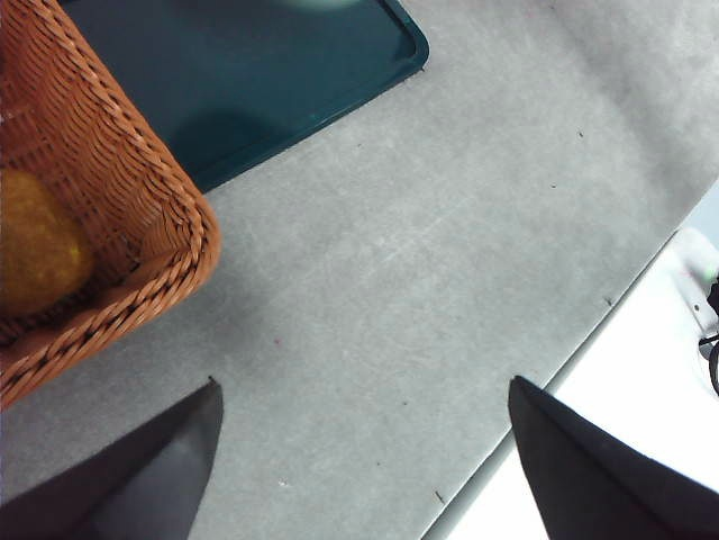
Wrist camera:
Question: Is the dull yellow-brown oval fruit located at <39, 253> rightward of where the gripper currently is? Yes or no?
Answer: No.

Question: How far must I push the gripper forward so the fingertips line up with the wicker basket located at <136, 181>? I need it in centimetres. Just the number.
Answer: 16.3

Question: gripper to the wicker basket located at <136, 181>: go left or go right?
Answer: left

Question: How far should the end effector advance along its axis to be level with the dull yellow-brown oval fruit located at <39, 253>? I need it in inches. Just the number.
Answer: 4.6

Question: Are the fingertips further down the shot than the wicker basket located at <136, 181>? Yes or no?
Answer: Yes.

